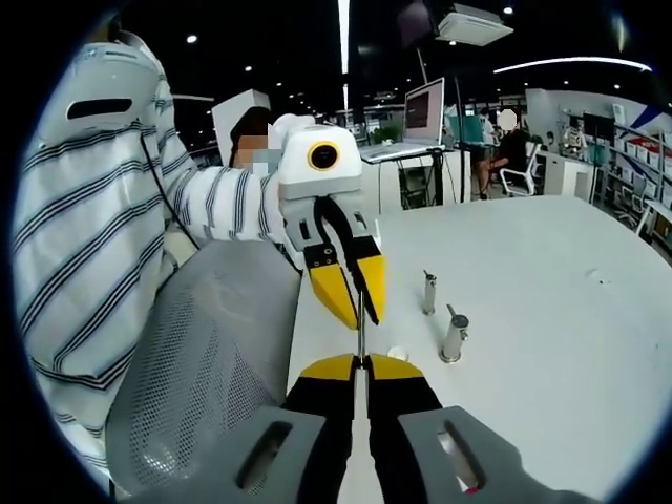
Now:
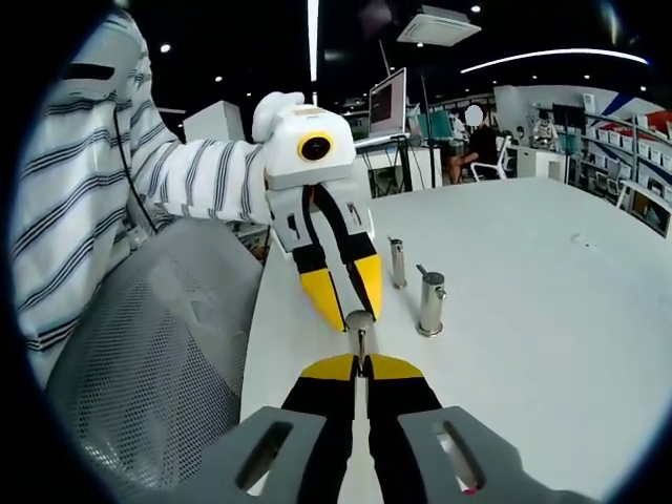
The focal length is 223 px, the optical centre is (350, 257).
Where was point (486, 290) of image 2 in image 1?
[502, 323]
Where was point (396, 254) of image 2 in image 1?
[429, 288]
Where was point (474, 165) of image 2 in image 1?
[503, 171]
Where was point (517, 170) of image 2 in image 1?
[545, 178]
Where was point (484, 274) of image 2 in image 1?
[503, 306]
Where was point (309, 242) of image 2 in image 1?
moved
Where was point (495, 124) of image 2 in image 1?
[525, 127]
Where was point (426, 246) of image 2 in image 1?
[455, 271]
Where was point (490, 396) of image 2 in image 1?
[489, 418]
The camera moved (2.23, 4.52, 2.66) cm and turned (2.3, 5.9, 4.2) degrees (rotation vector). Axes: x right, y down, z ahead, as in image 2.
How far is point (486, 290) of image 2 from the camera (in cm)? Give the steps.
Match in image 1: (502, 323)
Lens distortion: too large to triangulate
Estimated depth: about 23.3 cm
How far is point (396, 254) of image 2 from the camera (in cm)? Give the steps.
Match in image 1: (429, 288)
Lens distortion: small
With the camera's turn undone = (429, 288) rotated by (-2.3, -5.9, -4.2) degrees = (407, 291)
Disparity in y = 291 - 254 = 37 px
Pixels from centre = 291 - 257 = 34 px
Depth = (focal length * move down - pixels from centre * move ahead) / disparity = (223 * 4.52 - 34 * 2.66) / 37 = (1007.96 - 90.44) / 37 = 917.52 / 37 = 24.8 cm
